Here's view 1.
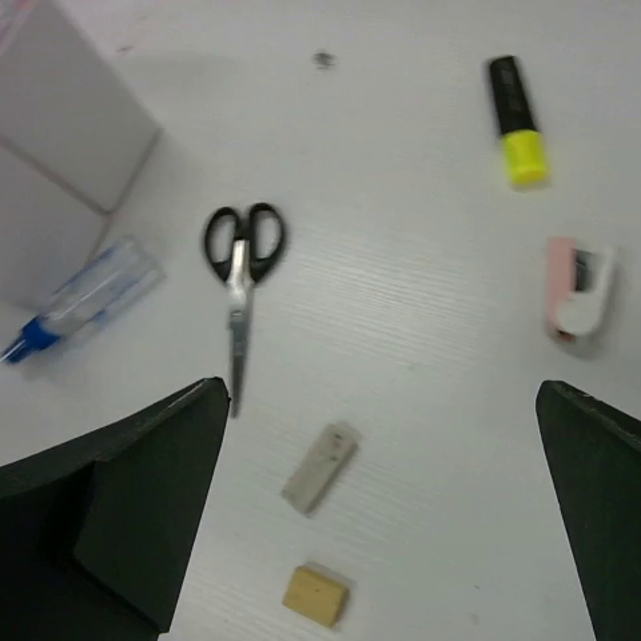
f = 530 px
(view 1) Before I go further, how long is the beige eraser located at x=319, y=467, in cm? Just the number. 6.0
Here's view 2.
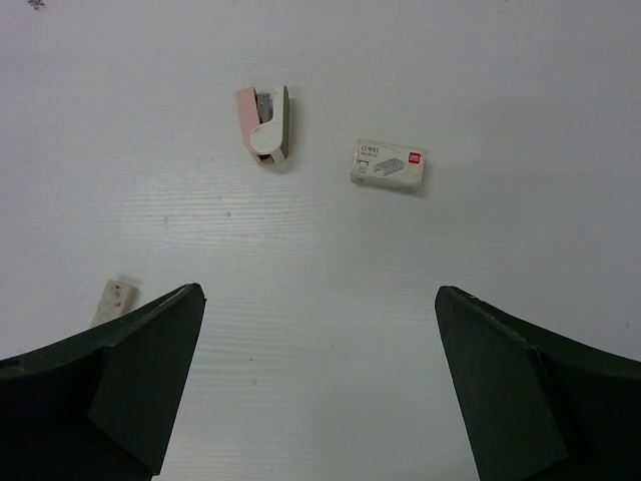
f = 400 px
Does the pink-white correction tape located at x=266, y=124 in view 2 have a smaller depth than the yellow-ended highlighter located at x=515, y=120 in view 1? Yes.
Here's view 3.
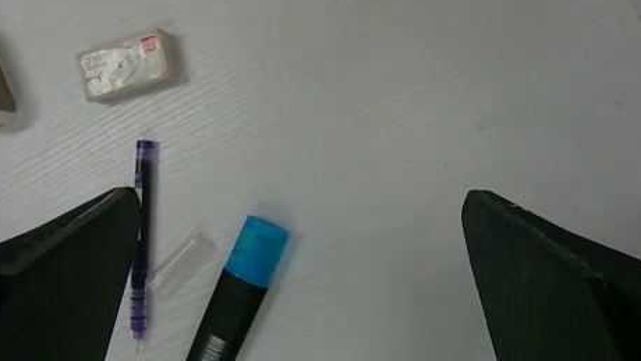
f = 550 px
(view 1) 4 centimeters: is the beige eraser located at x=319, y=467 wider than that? No.
